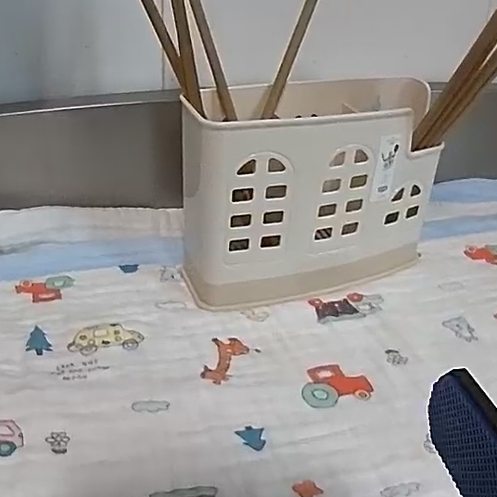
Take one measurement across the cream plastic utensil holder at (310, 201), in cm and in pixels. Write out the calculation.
True span ≈ 15.6 cm
Edge pixels: (306, 82), (317, 295)
Span in the image = √((317 - 306)² + (295 - 82)²) = 213 px
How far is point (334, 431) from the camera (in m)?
0.305
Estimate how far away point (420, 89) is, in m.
0.417
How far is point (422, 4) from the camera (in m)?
0.485
